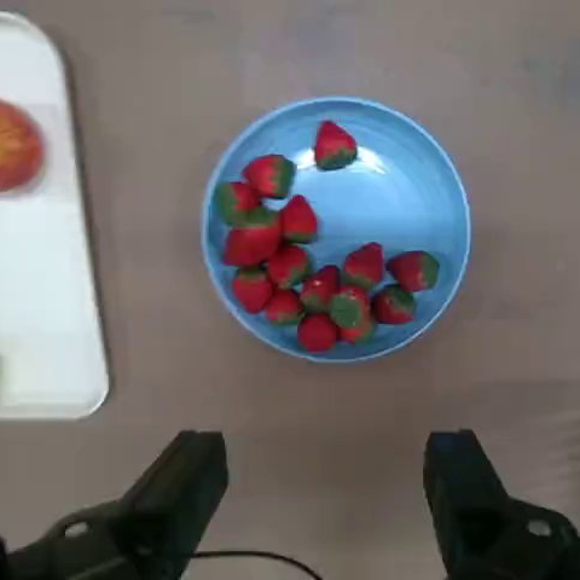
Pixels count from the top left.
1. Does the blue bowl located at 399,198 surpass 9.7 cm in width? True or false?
true
